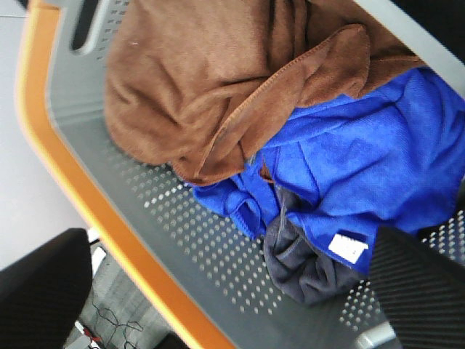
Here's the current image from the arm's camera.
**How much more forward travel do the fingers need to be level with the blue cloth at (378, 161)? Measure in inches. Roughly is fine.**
7 inches.

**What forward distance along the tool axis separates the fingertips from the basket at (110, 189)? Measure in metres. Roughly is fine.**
0.22 metres.

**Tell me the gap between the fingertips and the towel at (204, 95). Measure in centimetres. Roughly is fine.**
24 centimetres.

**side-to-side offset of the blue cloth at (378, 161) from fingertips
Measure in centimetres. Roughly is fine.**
12 centimetres to the right.

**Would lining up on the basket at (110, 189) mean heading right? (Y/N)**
N.

